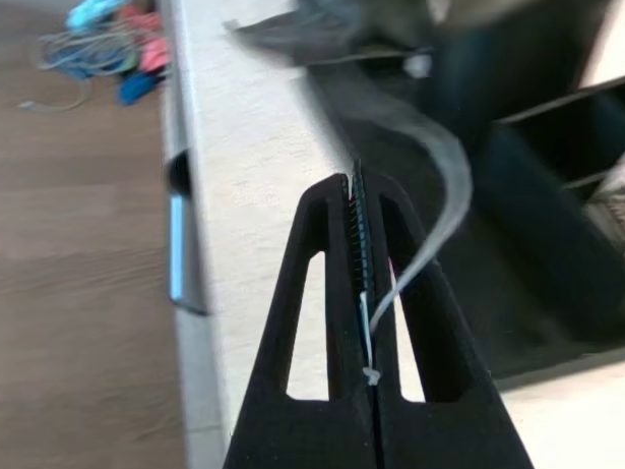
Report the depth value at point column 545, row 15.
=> About 18.1 inches
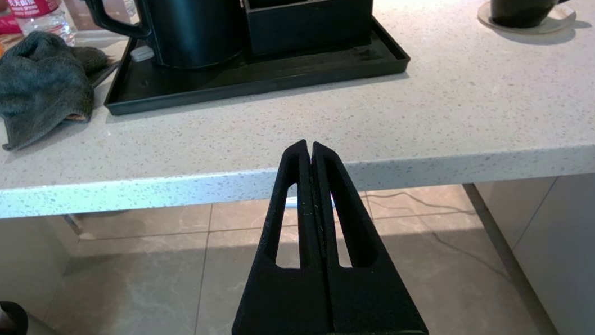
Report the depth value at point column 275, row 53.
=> About 19.4 inches
